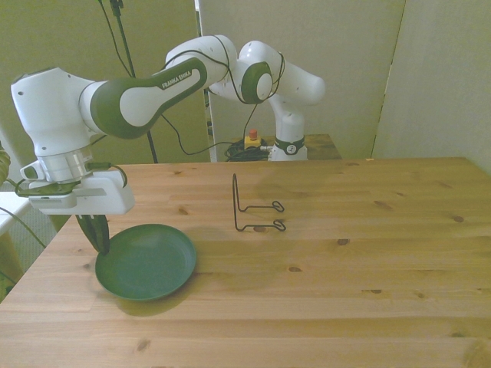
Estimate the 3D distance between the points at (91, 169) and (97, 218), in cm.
10.3
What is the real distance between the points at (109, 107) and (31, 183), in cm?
23.0
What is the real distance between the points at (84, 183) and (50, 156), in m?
0.069
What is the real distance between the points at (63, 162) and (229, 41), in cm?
46.3
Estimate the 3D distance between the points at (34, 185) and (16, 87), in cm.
18.4
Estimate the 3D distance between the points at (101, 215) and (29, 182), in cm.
13.5
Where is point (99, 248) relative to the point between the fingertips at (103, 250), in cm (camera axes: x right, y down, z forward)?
0.0, -0.8, -1.7
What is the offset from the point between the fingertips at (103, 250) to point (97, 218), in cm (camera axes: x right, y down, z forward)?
1.0, -6.9, -4.3
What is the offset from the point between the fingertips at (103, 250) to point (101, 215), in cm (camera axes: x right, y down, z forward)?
1.4, -7.6, -3.5
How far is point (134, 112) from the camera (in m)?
0.478
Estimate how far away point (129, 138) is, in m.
0.506
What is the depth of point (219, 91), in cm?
83.6
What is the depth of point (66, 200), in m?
0.555
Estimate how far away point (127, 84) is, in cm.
47.4
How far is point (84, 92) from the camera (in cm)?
51.0
